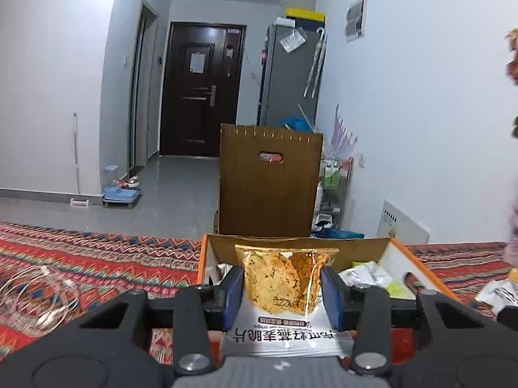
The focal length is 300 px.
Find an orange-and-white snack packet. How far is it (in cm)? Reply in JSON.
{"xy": [284, 294], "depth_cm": 12.8}
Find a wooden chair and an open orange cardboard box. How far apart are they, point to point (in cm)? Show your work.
Wooden chair: at (270, 177), depth ≈ 114.9 cm
Open orange cardboard box: at (397, 254), depth ≈ 49.2 cm
Difference in the image plane ≈ 30.6 cm
Depth difference = 114.9 - 49.2 = 65.7 cm
Distance = sqrt(difference in the image plane^2 + depth difference^2) = sqrt(30.6^2 + 65.7^2) = 72.5 cm
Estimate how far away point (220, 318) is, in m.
0.10
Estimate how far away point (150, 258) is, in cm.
48.8
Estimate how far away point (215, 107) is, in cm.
444.4
